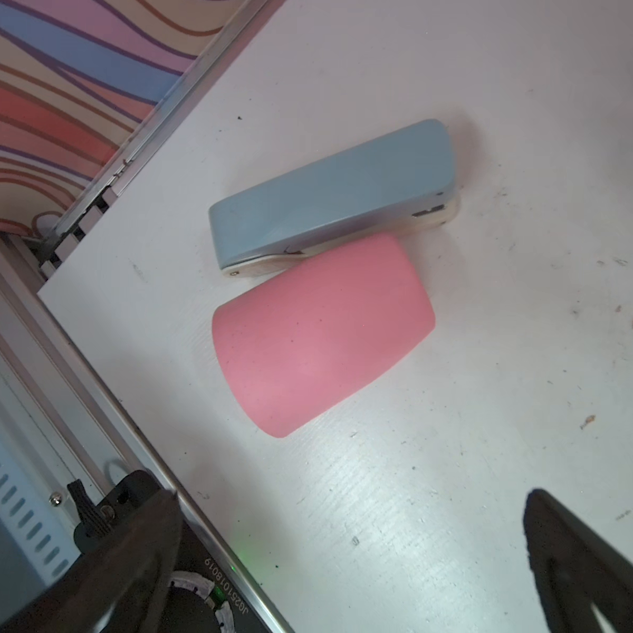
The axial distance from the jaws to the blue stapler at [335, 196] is 0.128 m.
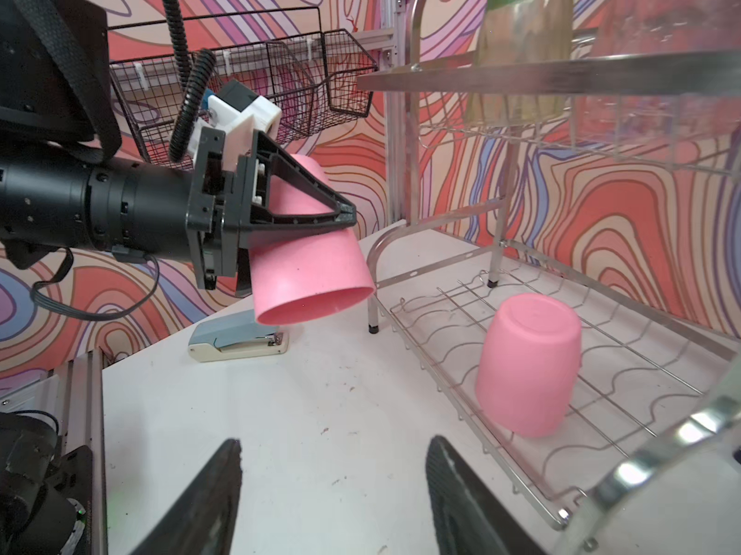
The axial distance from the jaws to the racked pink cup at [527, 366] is 0.129 m.
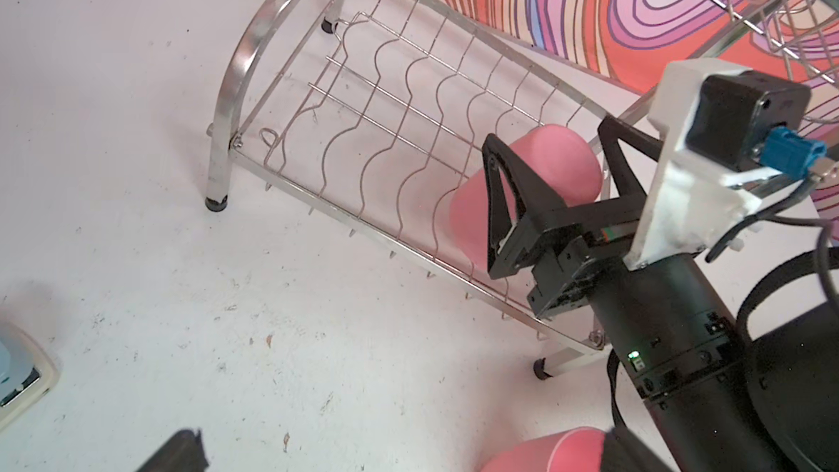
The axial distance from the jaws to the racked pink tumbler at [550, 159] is 0.228 m.
